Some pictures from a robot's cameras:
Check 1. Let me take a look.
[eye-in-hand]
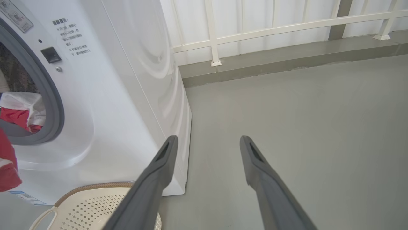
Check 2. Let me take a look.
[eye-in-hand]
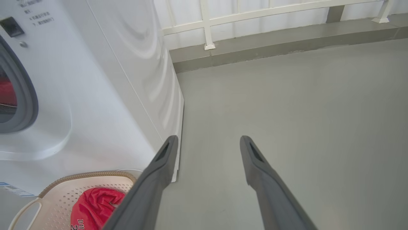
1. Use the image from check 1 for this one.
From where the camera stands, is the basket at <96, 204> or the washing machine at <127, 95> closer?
the washing machine
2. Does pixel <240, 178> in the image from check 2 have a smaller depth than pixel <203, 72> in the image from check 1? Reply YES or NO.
YES
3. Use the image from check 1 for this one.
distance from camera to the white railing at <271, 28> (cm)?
91.0 centimetres
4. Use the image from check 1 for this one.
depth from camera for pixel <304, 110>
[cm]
64.9 centimetres
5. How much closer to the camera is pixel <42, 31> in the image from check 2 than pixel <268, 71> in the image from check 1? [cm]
75.4 centimetres
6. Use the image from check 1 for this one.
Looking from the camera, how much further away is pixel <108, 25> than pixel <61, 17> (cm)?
3.8 centimetres
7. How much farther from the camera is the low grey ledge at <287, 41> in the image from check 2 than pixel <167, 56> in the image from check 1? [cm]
36.6 centimetres
